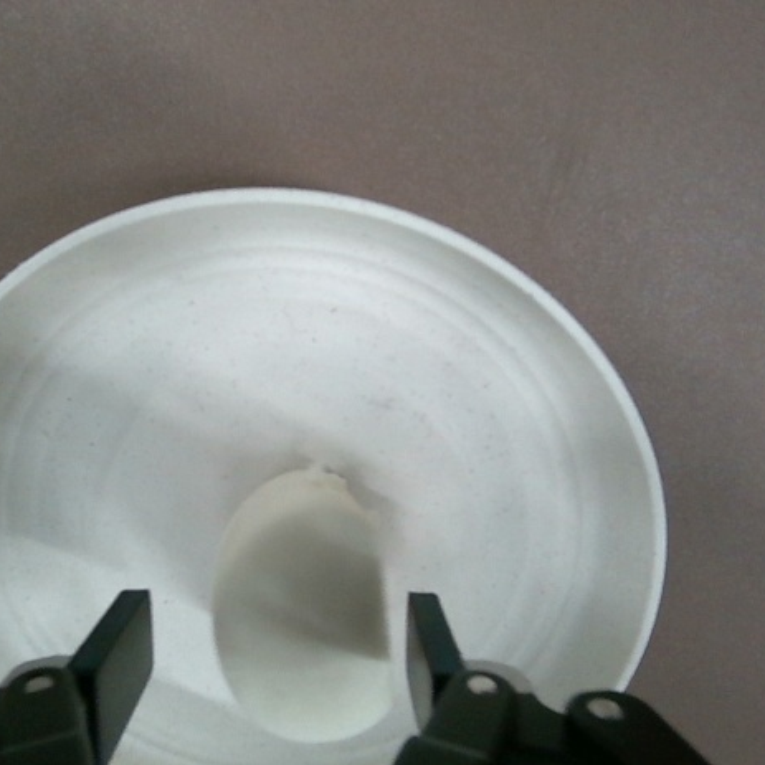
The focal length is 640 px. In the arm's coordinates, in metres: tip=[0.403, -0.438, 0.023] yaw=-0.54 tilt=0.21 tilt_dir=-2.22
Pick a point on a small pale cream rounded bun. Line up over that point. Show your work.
Small pale cream rounded bun: at (299, 603)
Going straight down, the gripper lands at: (277, 645)
Offset right in the image ≈ 0.007 m
Offset up in the image ≈ 0.023 m
Image right, in the arm's axes = (cos(yaw), sin(yaw)) = (cos(-0.54), sin(-0.54)) = (0.858, -0.514)
Image up, in the arm's axes = (-sin(yaw), cos(yaw)) = (0.514, 0.858)
Move = offset right · image right + offset up · image up = 0.007 · (0.858, -0.514) + 0.023 · (0.514, 0.858) = (0.018, 0.016) m
New position = tip + move = (0.403, -0.438) + (0.018, 0.016) = (0.421, -0.422) m
Length of the move = √(0.018² + 0.016²) = 0.024 m
Lined up before moving (within 0.02 m)? 0.024 ≥ 0.02, so no
